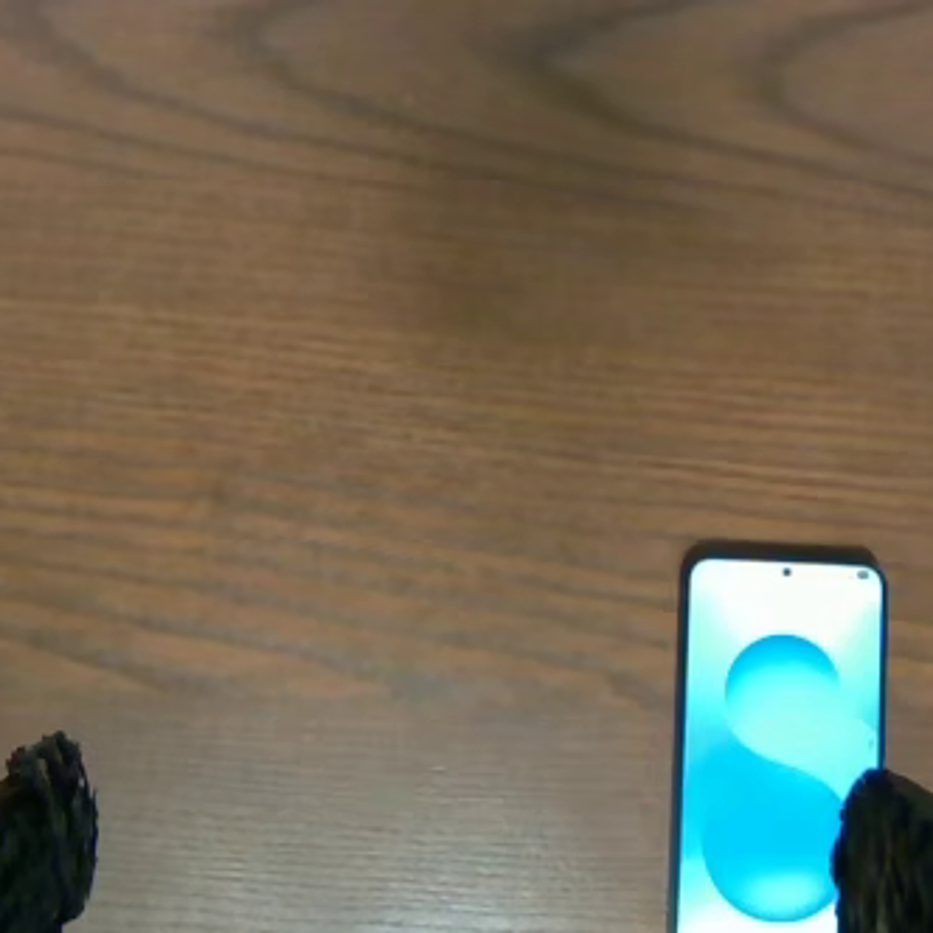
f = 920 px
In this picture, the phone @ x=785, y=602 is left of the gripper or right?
right

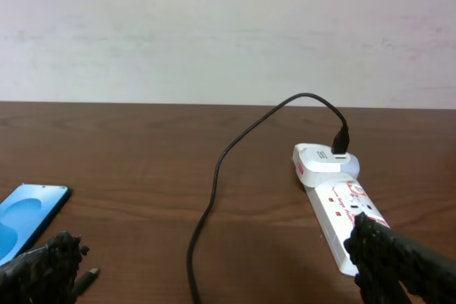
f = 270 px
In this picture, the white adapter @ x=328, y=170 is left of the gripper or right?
right

